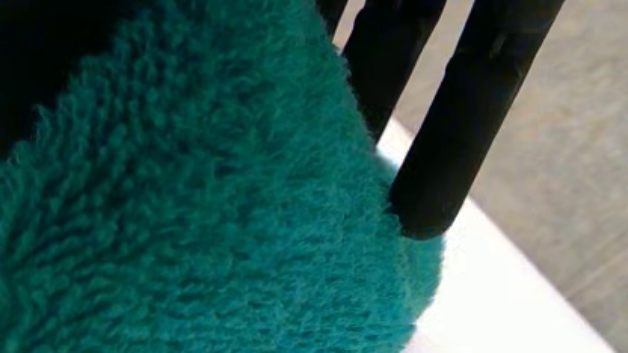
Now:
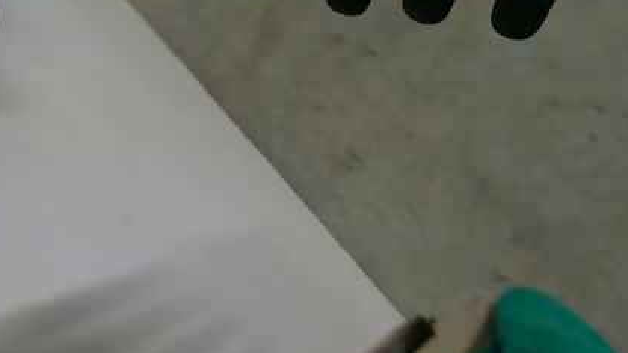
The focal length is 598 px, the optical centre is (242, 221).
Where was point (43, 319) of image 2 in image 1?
out of view
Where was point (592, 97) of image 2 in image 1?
out of view
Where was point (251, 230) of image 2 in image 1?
out of view
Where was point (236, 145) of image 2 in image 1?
out of view
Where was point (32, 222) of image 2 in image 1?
out of view
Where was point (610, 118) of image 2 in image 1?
out of view
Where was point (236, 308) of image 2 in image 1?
out of view
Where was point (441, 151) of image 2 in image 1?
out of view
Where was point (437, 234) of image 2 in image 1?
out of view
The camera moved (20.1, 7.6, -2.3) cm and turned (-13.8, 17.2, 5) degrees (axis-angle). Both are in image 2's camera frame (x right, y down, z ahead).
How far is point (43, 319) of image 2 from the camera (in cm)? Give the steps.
Match in image 1: out of view, so can't triangulate
Depth by eye ≈ 26.4 cm
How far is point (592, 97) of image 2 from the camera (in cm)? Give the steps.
Match in image 1: out of view, so can't triangulate
Depth by eye ≈ 56.9 cm
